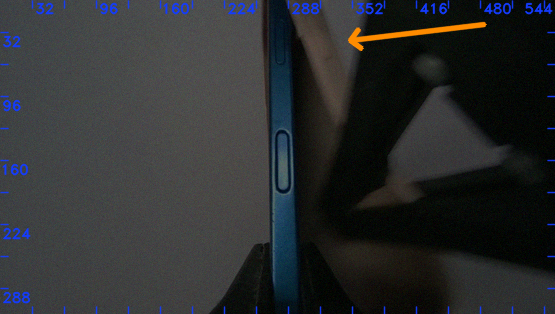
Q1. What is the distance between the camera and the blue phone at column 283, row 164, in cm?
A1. 8.6

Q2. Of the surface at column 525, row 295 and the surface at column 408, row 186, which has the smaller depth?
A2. surface at column 408, row 186

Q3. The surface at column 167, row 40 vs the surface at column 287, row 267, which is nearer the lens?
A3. surface at column 287, row 267

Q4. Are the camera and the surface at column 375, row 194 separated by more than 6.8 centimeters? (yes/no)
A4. Yes.

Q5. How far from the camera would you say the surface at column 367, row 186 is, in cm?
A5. 8.6

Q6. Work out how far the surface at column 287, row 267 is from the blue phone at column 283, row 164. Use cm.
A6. 2.9

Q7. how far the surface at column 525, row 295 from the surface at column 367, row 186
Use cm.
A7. 49.2

